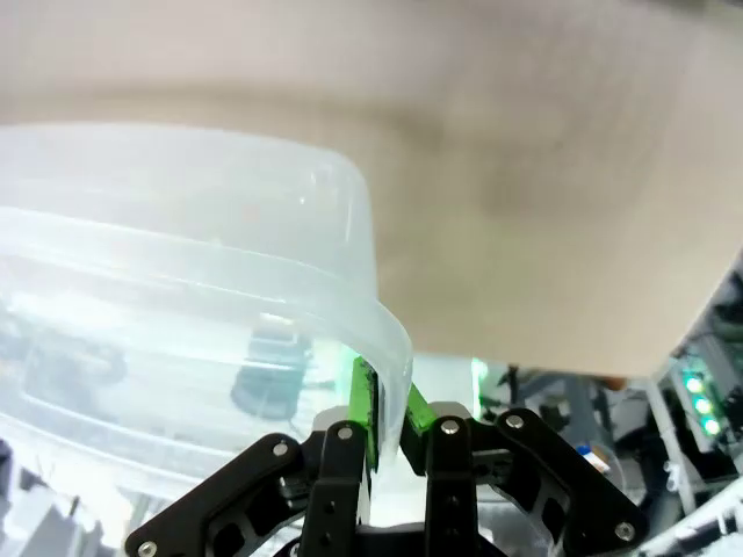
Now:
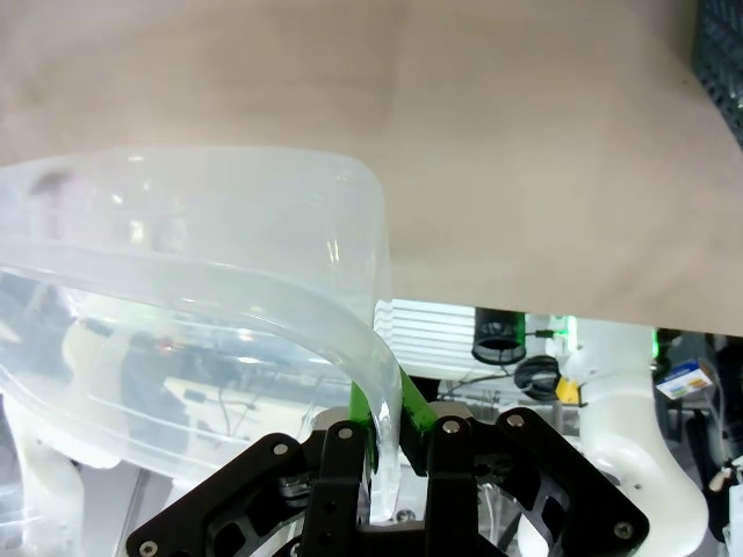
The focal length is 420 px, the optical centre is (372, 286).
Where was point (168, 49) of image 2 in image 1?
out of view
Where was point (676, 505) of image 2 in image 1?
out of view
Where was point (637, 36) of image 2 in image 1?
out of view
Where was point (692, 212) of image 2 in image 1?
[419, 139]
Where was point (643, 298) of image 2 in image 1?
[393, 303]
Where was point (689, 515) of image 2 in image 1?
out of view
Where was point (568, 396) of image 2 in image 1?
hidden
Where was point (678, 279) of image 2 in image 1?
[439, 267]
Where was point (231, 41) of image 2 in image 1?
out of view
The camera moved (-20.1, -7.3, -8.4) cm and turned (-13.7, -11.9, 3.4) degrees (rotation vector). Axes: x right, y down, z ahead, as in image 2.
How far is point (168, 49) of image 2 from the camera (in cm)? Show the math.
In image 1: out of view, so can't triangulate
Depth by eye ~ 25.4 cm
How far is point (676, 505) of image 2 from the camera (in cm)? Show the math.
In image 1: out of view, so can't triangulate
Depth by eye ~ 35.4 cm
